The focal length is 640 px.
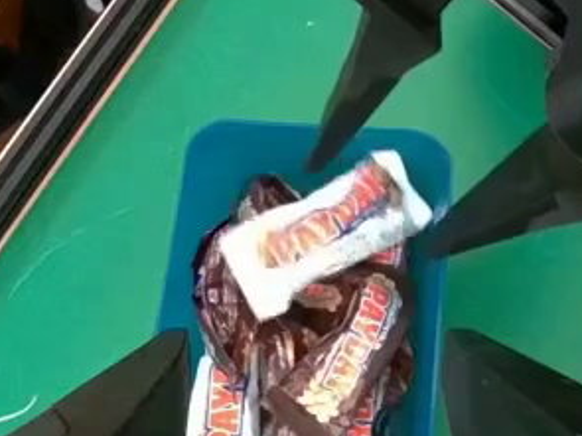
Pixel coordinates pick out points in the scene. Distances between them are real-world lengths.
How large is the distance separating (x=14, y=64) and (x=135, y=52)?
1.889ft

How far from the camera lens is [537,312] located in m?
0.338

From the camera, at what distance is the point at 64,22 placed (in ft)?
3.164

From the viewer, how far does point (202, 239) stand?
0.315 metres

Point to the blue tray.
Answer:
(417, 265)

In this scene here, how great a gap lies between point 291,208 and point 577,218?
143mm

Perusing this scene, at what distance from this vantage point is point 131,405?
0.241 feet

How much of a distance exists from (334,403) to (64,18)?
2.833ft

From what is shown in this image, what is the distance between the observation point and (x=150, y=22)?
414 mm

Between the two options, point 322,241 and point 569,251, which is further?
point 569,251

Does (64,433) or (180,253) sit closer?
(64,433)

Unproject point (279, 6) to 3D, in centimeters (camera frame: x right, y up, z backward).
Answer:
(-0.9, 13.3, -41.2)

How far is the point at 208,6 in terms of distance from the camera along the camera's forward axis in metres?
0.417

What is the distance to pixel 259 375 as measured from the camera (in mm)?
308

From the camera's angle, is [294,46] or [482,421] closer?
[482,421]

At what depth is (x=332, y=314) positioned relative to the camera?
0.318m

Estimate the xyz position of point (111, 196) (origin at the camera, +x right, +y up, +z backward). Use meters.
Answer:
(-0.109, 0.013, -0.380)
